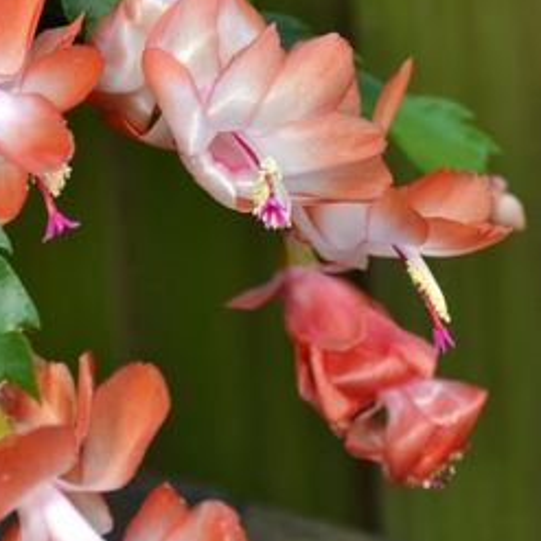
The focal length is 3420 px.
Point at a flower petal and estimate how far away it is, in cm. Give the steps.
Location: (121, 426)
Endpoints: (95, 489), (150, 364)
Apparent size = sqrt((150 - 95)**2 + (489 - 364)**2) = 137 px
Actual size ~ 2.1 cm
Depth = focal length * actual size / apparent size = 3420 * 2.1 / 137 = 52.4 cm
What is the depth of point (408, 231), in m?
0.565
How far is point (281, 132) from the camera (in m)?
0.532
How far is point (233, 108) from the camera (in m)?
0.531
